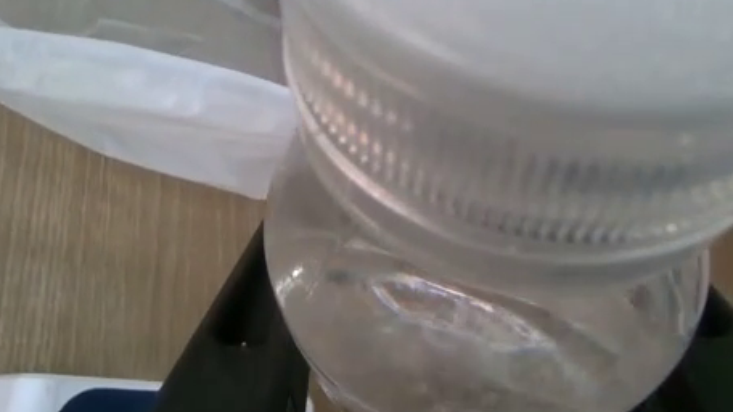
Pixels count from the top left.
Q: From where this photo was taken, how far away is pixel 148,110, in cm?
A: 23.0 cm.
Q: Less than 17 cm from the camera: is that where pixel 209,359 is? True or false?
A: True.
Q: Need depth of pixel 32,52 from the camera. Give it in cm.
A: 21.3 cm.
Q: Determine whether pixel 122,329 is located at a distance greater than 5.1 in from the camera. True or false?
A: True.
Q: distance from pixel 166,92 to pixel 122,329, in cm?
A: 10.4 cm.
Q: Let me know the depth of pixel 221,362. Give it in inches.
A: 3.1 in.
